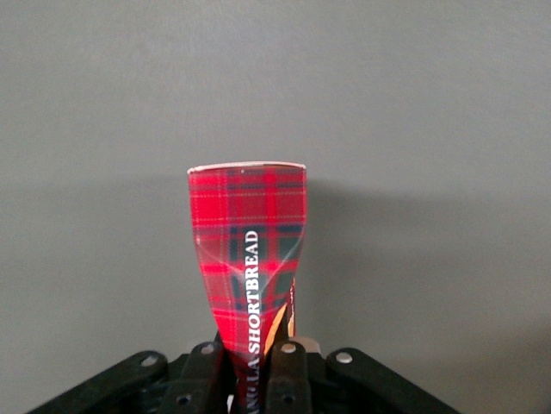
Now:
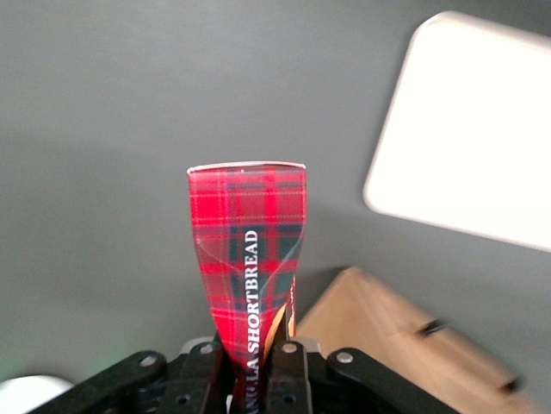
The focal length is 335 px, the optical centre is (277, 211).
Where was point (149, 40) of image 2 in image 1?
[356, 45]
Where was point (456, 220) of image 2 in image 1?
out of view
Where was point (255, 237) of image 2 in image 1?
moved
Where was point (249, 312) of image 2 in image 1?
moved
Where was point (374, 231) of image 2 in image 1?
out of view
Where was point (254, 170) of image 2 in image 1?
moved
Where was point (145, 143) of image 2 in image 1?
[361, 188]
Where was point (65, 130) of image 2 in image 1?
hidden
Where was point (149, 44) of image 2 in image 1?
[357, 51]
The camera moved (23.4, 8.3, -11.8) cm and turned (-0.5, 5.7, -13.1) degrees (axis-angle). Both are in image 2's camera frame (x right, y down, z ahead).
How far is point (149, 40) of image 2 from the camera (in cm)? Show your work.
In image 1: (356, 45)
Lens distortion: small
Without the rotation = (356, 45) rotated by (0.5, -5.7, 13.1) degrees = (357, 63)
Shift in x = 357 - 149 = 208 px
Pixels from centre = 357 - 277 = 80 px
Depth = (focal length * move right - pixels from centre * move ahead) / shift = (335 * 23.4 - 80 * (-11.8)) / 208 = (7839 - (-944)) / 208 = 8783 / 208 = 42.2 cm
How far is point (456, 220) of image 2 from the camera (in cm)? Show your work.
In image 1: out of view, so can't triangulate
Depth by eye ≈ 50.7 cm
